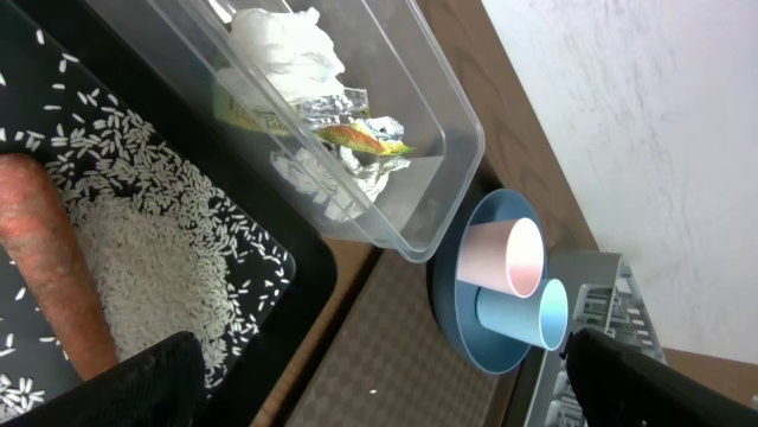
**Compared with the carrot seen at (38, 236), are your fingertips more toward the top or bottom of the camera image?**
bottom

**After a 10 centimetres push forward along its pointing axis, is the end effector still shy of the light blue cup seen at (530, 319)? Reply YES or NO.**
YES

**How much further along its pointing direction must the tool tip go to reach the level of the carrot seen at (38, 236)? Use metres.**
0.081

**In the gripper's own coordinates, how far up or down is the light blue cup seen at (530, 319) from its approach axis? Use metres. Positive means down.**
0.200

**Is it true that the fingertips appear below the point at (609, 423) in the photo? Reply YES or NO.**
NO

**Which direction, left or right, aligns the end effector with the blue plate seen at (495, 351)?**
right

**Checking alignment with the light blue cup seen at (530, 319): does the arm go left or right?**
right

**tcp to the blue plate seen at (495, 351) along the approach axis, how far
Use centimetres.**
25.9

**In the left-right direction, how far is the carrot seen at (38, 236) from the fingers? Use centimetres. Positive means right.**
-15.6

